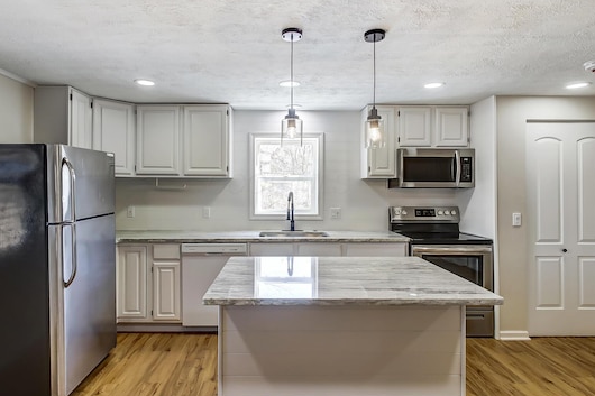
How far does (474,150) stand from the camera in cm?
387

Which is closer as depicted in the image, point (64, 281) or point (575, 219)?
point (64, 281)

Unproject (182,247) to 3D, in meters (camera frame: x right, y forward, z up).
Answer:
(-1.06, 3.48, -0.45)

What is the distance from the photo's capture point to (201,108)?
147 inches

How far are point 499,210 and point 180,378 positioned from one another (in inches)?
119

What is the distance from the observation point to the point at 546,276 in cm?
364

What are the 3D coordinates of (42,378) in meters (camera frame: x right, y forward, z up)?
(-1.51, 2.23, -1.07)

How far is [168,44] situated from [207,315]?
2.39 m

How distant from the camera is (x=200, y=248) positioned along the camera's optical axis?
3488 mm

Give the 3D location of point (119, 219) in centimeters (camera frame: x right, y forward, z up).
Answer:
(-189, 398, -22)

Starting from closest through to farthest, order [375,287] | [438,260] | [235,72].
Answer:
[375,287] → [235,72] → [438,260]

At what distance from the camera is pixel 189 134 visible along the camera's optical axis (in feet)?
12.2

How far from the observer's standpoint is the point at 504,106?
3552 millimetres

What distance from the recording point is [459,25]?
6.43ft

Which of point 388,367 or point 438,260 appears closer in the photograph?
point 388,367

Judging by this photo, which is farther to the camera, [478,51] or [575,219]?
[575,219]

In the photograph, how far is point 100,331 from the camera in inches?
109

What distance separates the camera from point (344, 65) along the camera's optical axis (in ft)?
8.51

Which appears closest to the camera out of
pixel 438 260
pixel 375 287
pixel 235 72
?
pixel 375 287

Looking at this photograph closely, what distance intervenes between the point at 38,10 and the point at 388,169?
10.3 ft

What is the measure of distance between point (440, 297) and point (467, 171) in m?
2.50

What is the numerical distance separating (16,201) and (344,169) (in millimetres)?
2988

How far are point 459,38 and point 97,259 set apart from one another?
2747 mm
